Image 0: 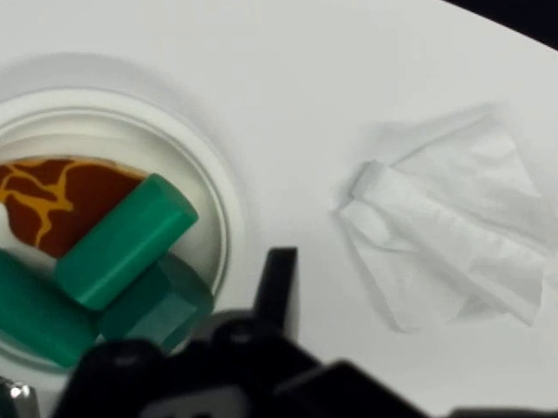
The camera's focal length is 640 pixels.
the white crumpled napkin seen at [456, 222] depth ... 31.0 cm.
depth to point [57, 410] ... 10.0 cm.
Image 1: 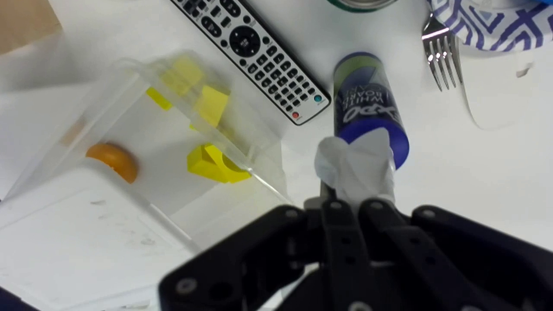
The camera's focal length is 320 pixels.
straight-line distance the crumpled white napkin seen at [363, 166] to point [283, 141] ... 23.2 cm.
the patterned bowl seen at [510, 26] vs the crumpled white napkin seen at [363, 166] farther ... The patterned bowl.
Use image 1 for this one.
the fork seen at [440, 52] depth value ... 29.3 cm.
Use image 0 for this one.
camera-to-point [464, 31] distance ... 31.8 cm.
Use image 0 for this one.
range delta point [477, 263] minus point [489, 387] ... -6.4 cm.
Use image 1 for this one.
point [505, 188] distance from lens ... 38.4 cm.
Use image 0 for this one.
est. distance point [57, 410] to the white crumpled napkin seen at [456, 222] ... 24.4 cm.
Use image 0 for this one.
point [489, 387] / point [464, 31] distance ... 20.9 cm.
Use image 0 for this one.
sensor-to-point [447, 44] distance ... 31.9 cm.
